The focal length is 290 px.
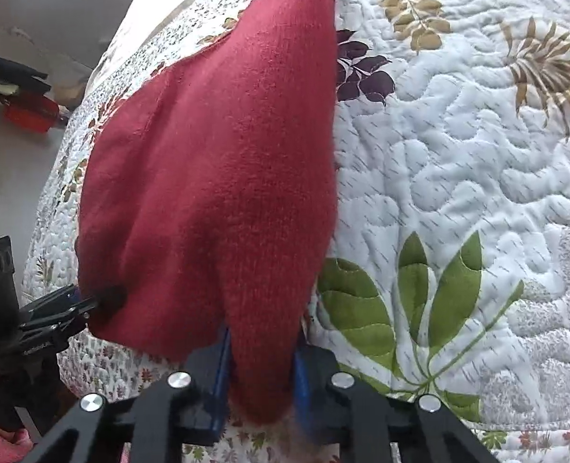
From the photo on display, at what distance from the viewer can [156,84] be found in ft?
0.76

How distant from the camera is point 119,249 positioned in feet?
0.65

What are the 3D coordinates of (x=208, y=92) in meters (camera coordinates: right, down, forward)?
(-0.047, -0.091, 0.167)

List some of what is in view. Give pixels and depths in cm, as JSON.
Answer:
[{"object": "quilted bedspread", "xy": [497, 160], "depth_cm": 11.3}, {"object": "red knit garment", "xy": [214, 174], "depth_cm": 11.6}]

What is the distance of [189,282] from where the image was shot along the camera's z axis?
13.6 centimetres

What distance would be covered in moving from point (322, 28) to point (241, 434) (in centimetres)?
25.4

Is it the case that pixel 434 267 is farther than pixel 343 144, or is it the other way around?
pixel 343 144

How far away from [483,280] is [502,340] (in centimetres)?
2.9

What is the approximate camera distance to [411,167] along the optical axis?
136mm

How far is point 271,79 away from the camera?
0.12m

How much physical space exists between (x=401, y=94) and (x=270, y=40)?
0.08 m

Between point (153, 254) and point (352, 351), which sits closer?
point (352, 351)

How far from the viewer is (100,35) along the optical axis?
1686 millimetres

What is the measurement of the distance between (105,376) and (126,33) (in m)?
1.08

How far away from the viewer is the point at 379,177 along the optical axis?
14.6cm

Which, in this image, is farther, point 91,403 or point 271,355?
point 271,355

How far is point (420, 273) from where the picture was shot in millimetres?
126

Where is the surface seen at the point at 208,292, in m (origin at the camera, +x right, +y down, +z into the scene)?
(-0.036, 0.029, 0.132)
